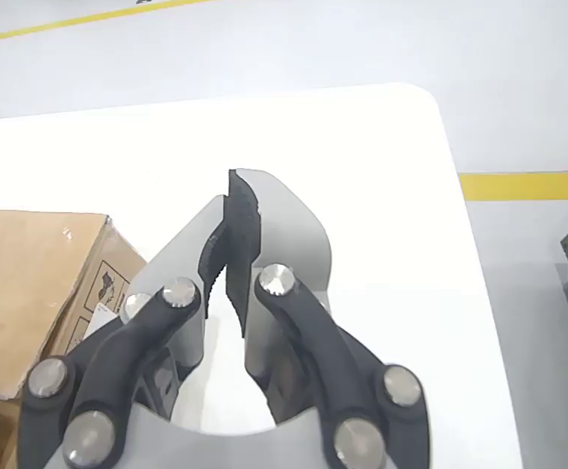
Prompt: Is the surface at (439, 75) less than 80 centimetres out from the lens?
A. No
B. Yes
Response: A

Prompt: the surface at (122, 163) or the surface at (169, 20) nearer to camera
A. the surface at (169, 20)
B. the surface at (122, 163)
Response: B

Prompt: quick q: the surface at (21, 139) farther from cam than the surface at (391, 355)?
A. No
B. Yes
Response: B

Prompt: From where the camera stands, is the surface at (296, 71) or the surface at (421, 180) closer?
A. the surface at (296, 71)
B. the surface at (421, 180)
Response: B

Prompt: I want to know how far the surface at (122, 163) is from the surface at (296, 71).
A. 118.6 centimetres
B. 66.5 centimetres
Response: A

